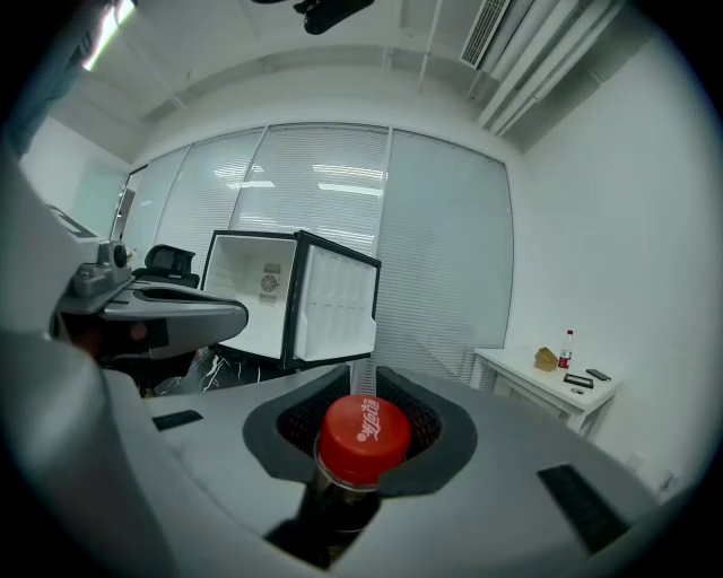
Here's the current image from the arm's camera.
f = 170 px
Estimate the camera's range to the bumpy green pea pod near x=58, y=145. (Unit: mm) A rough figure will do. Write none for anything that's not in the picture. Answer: none
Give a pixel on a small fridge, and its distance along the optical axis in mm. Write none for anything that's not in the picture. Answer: x=255, y=311, 750 millimeters
